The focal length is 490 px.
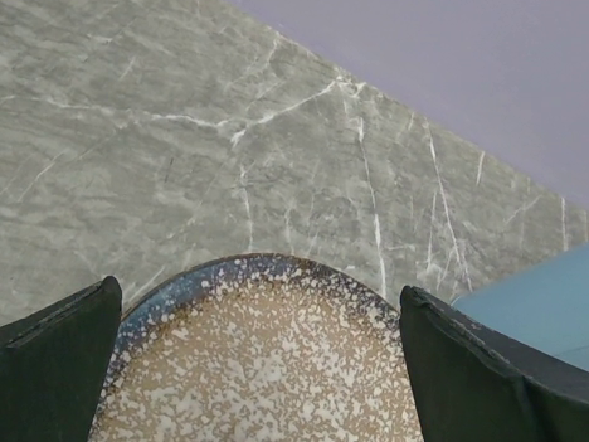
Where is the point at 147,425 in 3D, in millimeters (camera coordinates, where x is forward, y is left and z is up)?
(249, 76, -106)

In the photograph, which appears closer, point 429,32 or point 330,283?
point 330,283

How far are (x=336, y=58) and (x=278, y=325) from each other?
12.07 inches

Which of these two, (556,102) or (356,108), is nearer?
(356,108)

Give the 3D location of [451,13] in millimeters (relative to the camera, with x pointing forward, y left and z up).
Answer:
(470, -147, 194)

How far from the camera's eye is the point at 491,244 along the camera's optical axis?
20.19 inches

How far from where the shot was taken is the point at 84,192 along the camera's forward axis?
30.0cm

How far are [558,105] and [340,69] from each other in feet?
0.797

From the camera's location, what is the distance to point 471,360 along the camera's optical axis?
0.095 meters

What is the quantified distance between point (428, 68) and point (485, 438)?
485 mm

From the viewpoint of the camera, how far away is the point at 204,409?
26.8cm

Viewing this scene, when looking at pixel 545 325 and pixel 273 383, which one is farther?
pixel 545 325

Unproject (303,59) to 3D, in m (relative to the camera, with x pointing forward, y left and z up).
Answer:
(0.486, -0.009, 0.157)

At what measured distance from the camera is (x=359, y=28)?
48.9 cm

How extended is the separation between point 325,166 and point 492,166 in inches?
10.27

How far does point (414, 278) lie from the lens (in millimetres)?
425

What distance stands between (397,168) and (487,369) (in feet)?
1.348

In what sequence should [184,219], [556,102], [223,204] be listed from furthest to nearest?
[556,102]
[223,204]
[184,219]

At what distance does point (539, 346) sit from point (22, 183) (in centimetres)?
35.4

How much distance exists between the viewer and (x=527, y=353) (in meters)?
0.095

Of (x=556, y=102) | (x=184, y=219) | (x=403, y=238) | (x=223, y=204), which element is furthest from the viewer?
(x=556, y=102)

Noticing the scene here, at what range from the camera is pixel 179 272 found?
30.9cm

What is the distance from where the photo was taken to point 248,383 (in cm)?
29.0
